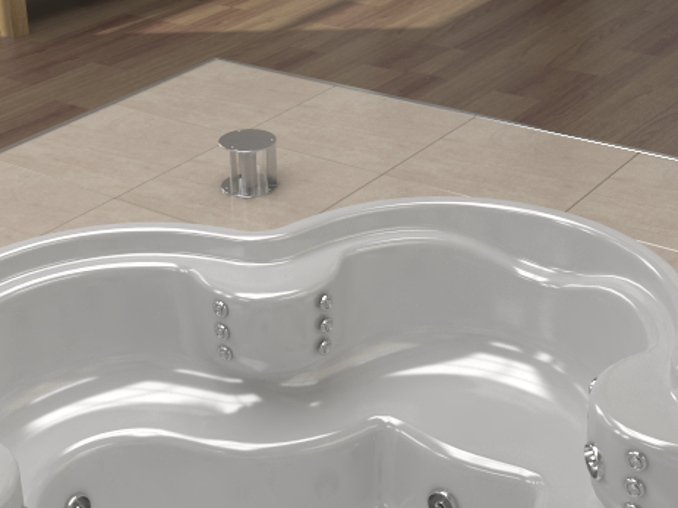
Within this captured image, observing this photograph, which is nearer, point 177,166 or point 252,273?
point 252,273

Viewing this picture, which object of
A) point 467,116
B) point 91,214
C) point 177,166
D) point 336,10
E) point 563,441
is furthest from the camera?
point 336,10

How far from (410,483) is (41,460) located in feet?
2.83

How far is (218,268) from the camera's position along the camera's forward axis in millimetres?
3094

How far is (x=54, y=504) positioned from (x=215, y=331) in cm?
54

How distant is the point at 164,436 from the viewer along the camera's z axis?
10.2 feet

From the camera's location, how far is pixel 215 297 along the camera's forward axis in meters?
3.02

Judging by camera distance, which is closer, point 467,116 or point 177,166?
point 177,166

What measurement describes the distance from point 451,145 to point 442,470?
973 millimetres

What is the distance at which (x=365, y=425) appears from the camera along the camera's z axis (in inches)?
124

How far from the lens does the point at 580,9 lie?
4721mm

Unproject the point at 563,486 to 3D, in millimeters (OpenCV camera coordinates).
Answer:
(483, 501, 2914)

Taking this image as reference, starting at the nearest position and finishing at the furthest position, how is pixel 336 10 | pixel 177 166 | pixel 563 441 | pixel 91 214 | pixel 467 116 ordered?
pixel 563 441 → pixel 91 214 → pixel 177 166 → pixel 467 116 → pixel 336 10

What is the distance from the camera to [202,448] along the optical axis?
3.08 metres

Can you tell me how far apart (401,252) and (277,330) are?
16.1 inches

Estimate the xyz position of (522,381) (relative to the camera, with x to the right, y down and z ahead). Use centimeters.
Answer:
(45, 31, 325)

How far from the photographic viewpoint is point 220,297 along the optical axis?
9.88 feet

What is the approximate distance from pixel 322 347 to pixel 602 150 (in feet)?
3.36

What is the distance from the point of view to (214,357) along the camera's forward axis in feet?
10.3

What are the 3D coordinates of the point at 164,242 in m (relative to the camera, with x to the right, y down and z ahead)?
(-0.42, -0.03, 3.15)

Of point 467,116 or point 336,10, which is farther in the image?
point 336,10

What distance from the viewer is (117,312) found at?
317 centimetres

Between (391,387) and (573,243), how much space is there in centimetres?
57
